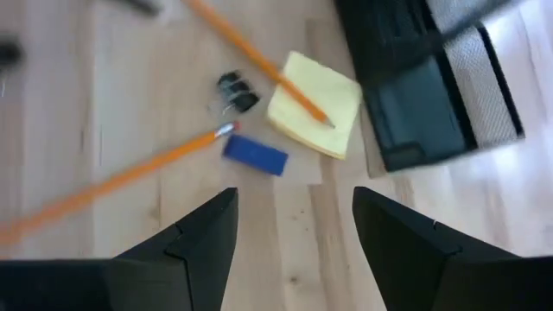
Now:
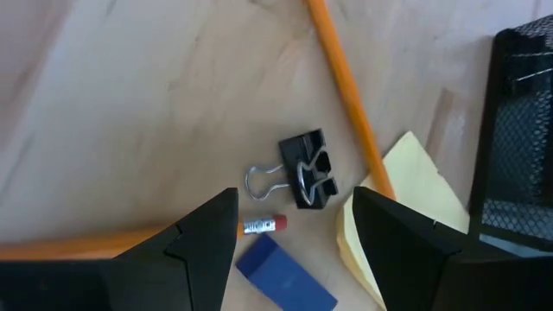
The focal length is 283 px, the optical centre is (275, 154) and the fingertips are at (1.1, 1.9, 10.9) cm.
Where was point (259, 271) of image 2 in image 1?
[234, 150]
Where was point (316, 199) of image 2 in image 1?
[248, 104]
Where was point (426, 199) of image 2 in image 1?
[322, 84]
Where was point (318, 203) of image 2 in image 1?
[250, 106]
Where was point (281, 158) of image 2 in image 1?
[222, 93]
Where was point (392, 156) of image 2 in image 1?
[287, 68]
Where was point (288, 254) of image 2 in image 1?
[248, 139]
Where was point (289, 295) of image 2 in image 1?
[257, 158]
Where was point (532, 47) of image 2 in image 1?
out of view
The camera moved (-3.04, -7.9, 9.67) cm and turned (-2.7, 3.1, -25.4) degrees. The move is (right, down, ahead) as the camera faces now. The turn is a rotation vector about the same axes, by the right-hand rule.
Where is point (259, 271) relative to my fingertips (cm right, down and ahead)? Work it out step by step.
In image 1: (234, 150)
Lens distortion: small
Without the rotation = (234, 150) rotated by (2.7, -3.1, 25.4) degrees = (227, 116)
Parallax in y = 116 - 271 = -155 px
Pixels from centre = 116 - 154 = -38 px
Depth = (focal length × move down - pixels from centre × move ahead) / parallax = (283 × (-7.9) - (-38) × 9.67) / (-155) = (-2235.7 - (-367.46)) / (-155) = -1868.24 / (-155) = 12.1 cm
Right of the camera = (x - centre x) × depth / focal length = (259 - 275) × 12.1 / 283 = -0.7 cm
Down from the camera = (y - centre y) × depth / focal length = (271 - 154) × 12.1 / 283 = 5.0 cm
From the fingertips = (right, down, depth) - fingertips = (-0.7, 5.0, 12.1) - (1.1, 1.9, 10.9) = (-1.8, 3.1, 1.2) cm
Would the fingertips close on that exact spot? no
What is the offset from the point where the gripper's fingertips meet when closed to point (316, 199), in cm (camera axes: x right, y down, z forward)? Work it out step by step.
In image 1: (248, 104)
Lens distortion: small
Without the rotation = (248, 104) rotated by (2.7, -3.1, 25.4) degrees = (260, 80)
Parallax in y = 80 - 199 = -119 px
Pixels from centre = 80 - 154 = -74 px
Depth = (focal length × move down - pixels from centre × move ahead) / parallax = (283 × (-7.9) - (-74) × 9.67) / (-119) = (-2235.7 - (-715.58)) / (-119) = -1520.12 / (-119) = 12.8 cm
Right of the camera = (x - centre x) × depth / focal length = (316 - 275) × 12.8 / 283 = 1.9 cm
Down from the camera = (y - centre y) × depth / focal length = (199 - 154) × 12.8 / 283 = 2.0 cm
From the fingertips = (right, down, depth) - fingertips = (1.9, 2.0, 12.8) - (1.1, 1.9, 10.9) = (0.8, 0.1, 1.9) cm
Would the fingertips close on that exact spot? no
